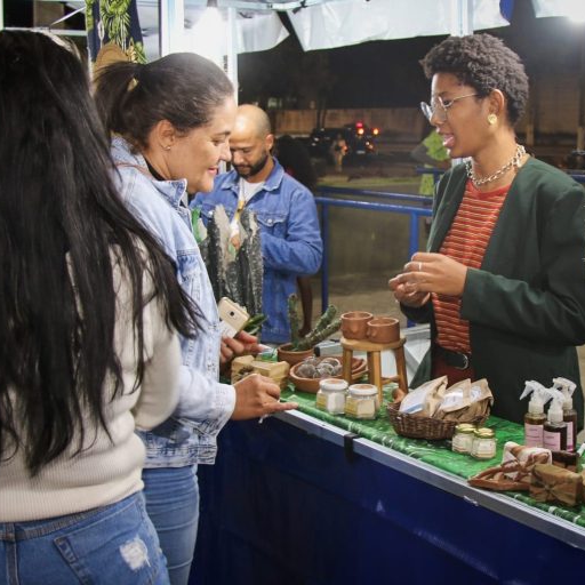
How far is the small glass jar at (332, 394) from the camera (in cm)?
267.6
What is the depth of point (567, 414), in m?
2.219
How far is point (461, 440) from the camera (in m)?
2.301
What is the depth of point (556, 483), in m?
1.980
